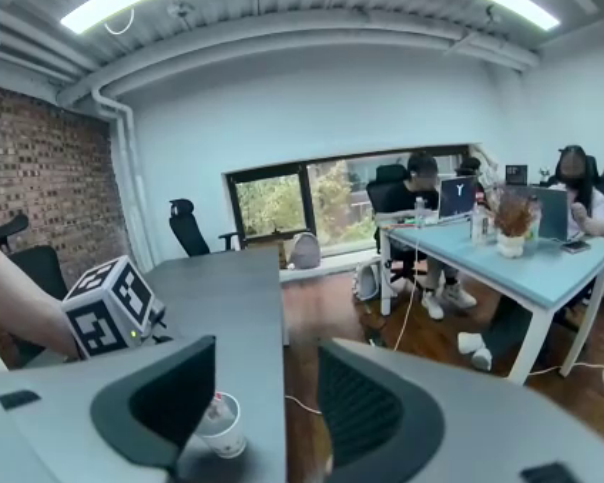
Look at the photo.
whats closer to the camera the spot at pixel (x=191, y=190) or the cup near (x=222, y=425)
the cup near (x=222, y=425)

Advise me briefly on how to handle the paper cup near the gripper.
Grip it gently and keep it upright.

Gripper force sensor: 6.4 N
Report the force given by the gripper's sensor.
The gripper force sensor reads 6.4 N.

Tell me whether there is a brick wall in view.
Yes, there is a brick wall on the left side.

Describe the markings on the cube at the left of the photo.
The cube has black and white square marker patterns on its faces.

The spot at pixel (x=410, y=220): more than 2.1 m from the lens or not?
no

